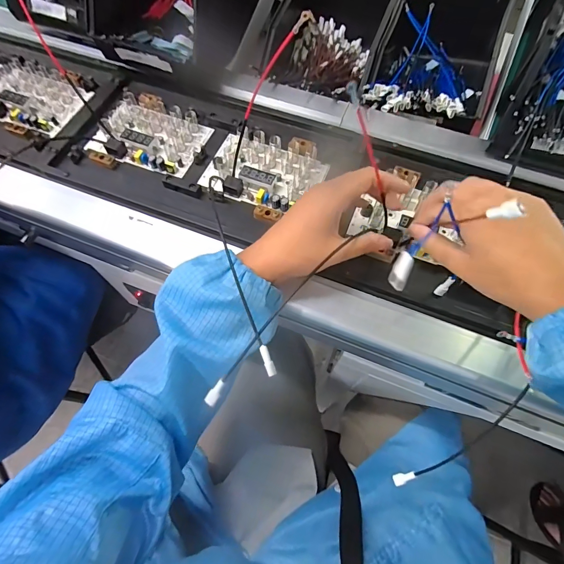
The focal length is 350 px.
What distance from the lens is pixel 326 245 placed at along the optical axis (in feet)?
0.965

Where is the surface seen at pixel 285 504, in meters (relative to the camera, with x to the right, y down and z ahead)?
(0.004, 0.261, 0.415)

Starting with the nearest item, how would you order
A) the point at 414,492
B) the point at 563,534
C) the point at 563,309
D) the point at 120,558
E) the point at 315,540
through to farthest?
the point at 563,309 → the point at 120,558 → the point at 315,540 → the point at 414,492 → the point at 563,534

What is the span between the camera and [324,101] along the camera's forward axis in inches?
18.23

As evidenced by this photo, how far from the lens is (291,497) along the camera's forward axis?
1.387 ft

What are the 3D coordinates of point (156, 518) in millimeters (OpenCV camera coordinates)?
(-102, 191, 287)

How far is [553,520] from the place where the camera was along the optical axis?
0.792 metres

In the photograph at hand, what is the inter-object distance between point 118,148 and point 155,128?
5.7 centimetres

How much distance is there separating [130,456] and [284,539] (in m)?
0.197

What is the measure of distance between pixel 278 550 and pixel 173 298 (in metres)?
0.278

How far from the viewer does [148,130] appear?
1.472 feet

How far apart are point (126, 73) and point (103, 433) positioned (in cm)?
47.0

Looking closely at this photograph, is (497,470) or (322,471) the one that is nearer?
(322,471)

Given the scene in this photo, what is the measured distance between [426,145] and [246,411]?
457mm

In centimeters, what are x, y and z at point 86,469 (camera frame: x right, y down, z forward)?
(-14.8, 14.2, 26.8)

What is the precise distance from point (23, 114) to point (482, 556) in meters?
0.783

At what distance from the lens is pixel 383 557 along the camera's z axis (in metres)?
0.371

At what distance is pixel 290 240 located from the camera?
302 millimetres

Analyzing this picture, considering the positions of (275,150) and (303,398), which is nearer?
(275,150)

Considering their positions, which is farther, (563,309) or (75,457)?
(75,457)

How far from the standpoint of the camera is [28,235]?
1.546ft

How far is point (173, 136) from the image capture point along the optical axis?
1.453ft

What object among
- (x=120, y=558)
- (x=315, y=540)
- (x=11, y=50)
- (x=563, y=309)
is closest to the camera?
(x=563, y=309)
